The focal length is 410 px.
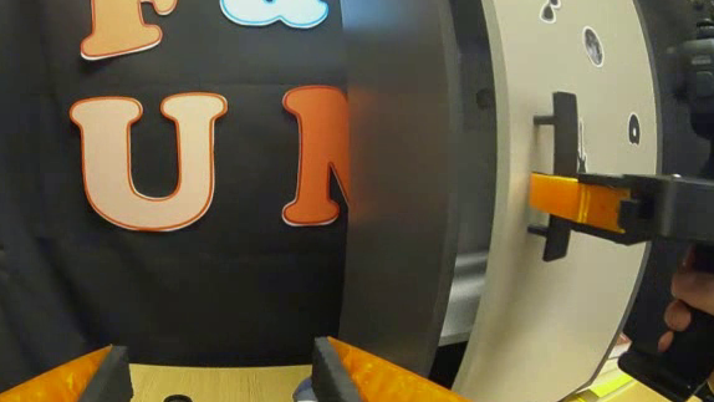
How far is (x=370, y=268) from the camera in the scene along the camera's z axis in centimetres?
56.4

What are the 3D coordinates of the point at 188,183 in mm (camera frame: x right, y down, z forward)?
(-311, -35, 689)

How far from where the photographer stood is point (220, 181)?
2.312ft

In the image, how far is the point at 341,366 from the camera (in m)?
0.137

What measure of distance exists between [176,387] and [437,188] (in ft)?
2.213

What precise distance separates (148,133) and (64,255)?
0.353 meters

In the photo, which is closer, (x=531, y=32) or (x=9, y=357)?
(x=531, y=32)

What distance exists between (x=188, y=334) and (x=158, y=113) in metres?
0.528

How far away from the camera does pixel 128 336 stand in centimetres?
71.8

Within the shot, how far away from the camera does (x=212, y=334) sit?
30.22 inches

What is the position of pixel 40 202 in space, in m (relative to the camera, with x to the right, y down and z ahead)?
(-0.625, 0.016, 0.612)

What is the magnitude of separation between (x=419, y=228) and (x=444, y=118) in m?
0.129

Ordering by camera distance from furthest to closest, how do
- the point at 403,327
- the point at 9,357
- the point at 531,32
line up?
the point at 9,357
the point at 403,327
the point at 531,32

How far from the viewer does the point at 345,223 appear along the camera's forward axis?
78.0cm

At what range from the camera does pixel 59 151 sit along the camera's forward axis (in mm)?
611

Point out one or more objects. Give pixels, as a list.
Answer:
- handle [566,137]

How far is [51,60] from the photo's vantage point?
0.570 m

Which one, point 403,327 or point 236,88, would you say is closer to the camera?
point 403,327
